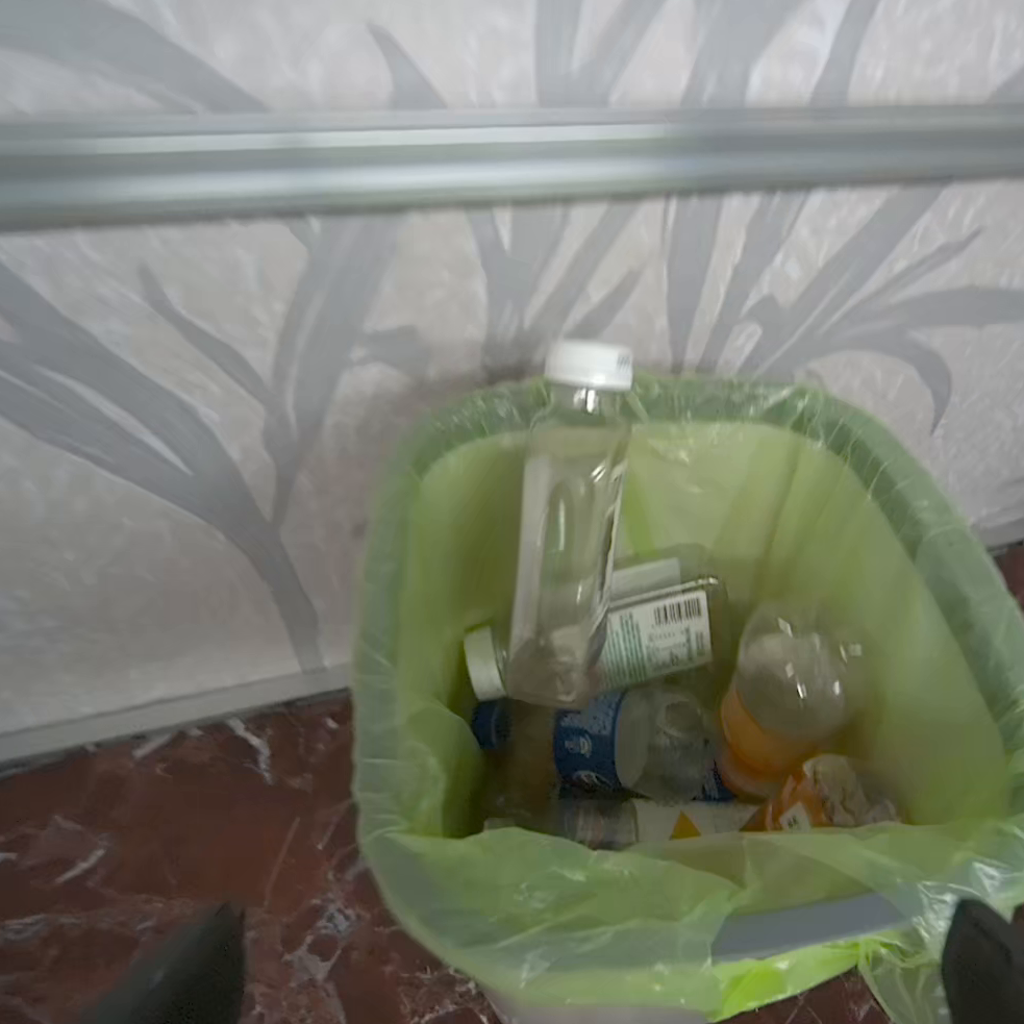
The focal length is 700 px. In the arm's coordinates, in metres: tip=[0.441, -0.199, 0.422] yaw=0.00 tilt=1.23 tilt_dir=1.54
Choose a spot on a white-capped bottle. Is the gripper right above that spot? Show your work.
White-capped bottle: at (572, 529)
Going straight down, the gripper lands: below the image
Offset right in the image: about 0.005 m
Offset up in the image: about 0.241 m
Image right, in the arm's axes = (cos(yaw), sin(yaw)) = (cos(0.00), sin(0.00)) = (1.000, 0.000)
Image up, in the arm's axes = (-sin(yaw), cos(yaw)) = (0.000, 1.000)
Move = offset right * image right + offset up * image up = 0.005 * (1.000, 0.000) + 0.241 * (0.000, 1.000) = (0.005, 0.241) m
Target = tip + move = (0.441, -0.199) + (0.005, 0.241) = (0.446, 0.042) m
Length of the move = sqrt(0.005^2 + 0.241^2) = 0.241 m
Lined up (within 0.02 m)? 0.241 >= 0.02, so no
